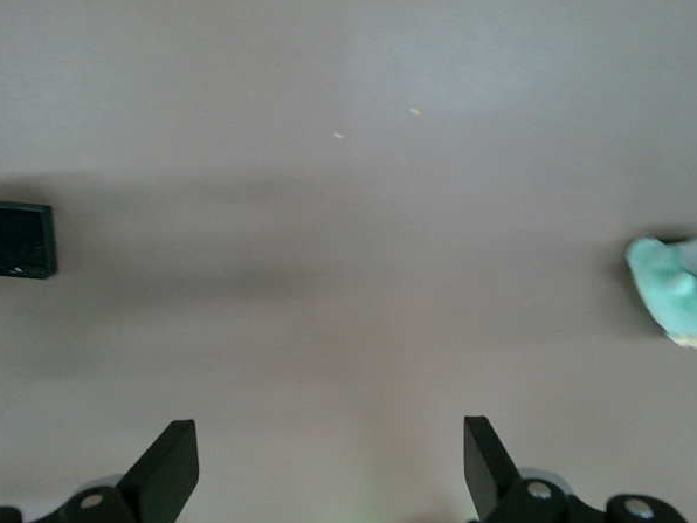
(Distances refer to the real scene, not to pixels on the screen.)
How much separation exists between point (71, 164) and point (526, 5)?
497mm

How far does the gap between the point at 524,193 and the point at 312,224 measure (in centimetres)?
23.5

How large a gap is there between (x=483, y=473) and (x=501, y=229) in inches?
16.15

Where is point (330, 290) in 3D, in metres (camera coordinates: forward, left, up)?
(0.526, 0.021, -0.034)

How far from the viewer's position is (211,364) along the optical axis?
1.827ft

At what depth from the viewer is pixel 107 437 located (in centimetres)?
59.1

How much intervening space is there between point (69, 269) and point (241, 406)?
0.259 m

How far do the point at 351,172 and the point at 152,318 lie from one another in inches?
11.48

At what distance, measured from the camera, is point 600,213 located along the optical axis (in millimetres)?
494

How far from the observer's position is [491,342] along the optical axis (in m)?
0.542

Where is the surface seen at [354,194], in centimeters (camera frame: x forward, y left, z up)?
(49.3, -0.7, 7.3)

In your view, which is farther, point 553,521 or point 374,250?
point 374,250

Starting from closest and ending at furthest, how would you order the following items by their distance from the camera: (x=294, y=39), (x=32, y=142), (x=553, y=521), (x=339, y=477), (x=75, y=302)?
(x=553, y=521) → (x=294, y=39) → (x=32, y=142) → (x=75, y=302) → (x=339, y=477)

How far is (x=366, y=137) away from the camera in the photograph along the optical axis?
0.475 m

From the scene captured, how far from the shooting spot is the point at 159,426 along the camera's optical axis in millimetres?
585

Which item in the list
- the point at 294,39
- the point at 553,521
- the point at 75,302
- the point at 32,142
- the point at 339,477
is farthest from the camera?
the point at 339,477

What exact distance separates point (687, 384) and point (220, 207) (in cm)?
60.9

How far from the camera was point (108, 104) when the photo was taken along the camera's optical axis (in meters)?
0.471

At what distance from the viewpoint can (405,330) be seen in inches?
21.23

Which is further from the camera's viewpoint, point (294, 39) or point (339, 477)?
point (339, 477)

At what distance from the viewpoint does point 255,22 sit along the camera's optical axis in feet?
1.461

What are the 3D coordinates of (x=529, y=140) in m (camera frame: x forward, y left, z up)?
(0.473, -0.192, 0.128)
